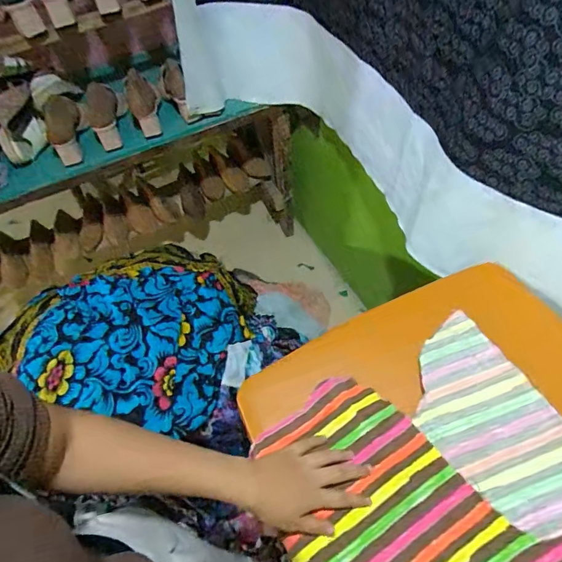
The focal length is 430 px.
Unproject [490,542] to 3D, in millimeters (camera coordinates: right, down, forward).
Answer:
(234, 291, 478)

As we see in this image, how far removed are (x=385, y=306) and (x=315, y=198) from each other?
87.1 centimetres

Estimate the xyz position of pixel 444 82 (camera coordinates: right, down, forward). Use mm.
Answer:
(236, -287, 620)

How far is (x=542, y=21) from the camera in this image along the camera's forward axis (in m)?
0.438

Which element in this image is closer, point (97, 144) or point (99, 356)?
point (99, 356)

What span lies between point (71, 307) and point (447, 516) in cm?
68.0

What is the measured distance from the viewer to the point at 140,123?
1.051m

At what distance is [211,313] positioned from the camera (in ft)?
2.594

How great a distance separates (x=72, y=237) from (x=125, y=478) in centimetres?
120.1

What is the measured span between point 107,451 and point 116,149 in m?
0.853

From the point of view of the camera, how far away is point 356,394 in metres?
0.573

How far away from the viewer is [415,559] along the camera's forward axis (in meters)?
0.469

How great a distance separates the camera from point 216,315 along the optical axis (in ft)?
2.602

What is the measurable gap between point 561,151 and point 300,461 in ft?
1.551

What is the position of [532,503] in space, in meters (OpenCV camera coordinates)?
(0.291, 0.259, 0.498)

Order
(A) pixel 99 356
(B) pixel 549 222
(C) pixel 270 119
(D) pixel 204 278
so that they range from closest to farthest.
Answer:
(B) pixel 549 222
(A) pixel 99 356
(D) pixel 204 278
(C) pixel 270 119

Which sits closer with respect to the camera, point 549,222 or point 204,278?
point 549,222

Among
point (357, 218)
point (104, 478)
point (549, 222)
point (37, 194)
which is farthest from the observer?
point (357, 218)

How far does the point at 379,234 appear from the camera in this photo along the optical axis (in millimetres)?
1499

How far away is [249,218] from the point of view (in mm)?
1683

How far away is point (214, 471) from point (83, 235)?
1192mm

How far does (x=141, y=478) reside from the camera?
404 mm

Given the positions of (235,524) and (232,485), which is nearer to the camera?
(232,485)
